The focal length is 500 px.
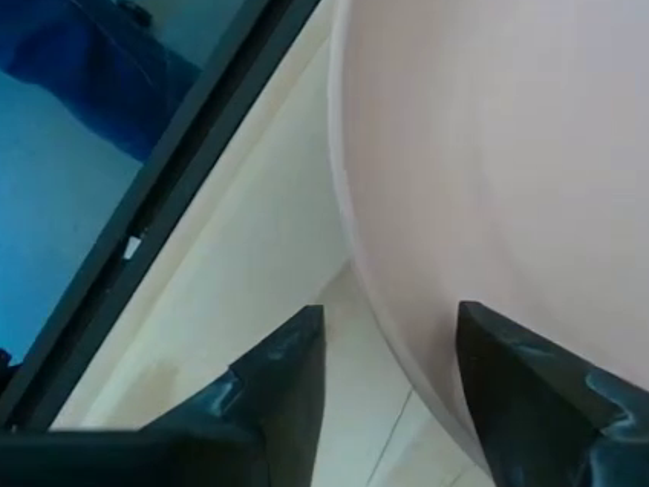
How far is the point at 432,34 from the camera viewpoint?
115 mm

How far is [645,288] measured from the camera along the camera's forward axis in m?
0.12

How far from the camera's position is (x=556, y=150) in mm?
121

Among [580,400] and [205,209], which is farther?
[205,209]

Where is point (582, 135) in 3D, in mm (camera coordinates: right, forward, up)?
(64, 121, 27)

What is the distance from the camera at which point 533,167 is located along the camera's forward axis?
0.12m

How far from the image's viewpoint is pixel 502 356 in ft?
0.26

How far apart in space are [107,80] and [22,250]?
1.673 feet

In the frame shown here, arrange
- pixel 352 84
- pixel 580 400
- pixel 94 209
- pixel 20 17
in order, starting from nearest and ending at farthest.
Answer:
pixel 580 400 < pixel 352 84 < pixel 20 17 < pixel 94 209

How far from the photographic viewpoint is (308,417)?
0.09m

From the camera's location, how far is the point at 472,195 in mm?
122

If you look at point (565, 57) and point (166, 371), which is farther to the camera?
point (166, 371)

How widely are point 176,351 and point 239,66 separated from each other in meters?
0.09

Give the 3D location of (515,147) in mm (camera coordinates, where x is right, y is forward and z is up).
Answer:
(47, 122, 24)

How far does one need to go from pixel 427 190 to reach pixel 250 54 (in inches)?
2.84

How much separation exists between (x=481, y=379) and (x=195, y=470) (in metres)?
0.06

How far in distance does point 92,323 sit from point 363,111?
111 millimetres

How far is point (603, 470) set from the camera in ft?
0.18

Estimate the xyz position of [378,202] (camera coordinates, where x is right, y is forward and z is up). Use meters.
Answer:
(0.012, 0.112, 0.009)

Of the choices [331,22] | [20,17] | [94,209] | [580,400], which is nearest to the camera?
[580,400]

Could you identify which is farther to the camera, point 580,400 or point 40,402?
point 40,402

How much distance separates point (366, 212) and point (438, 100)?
0.112 feet

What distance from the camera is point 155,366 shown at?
15.5 centimetres
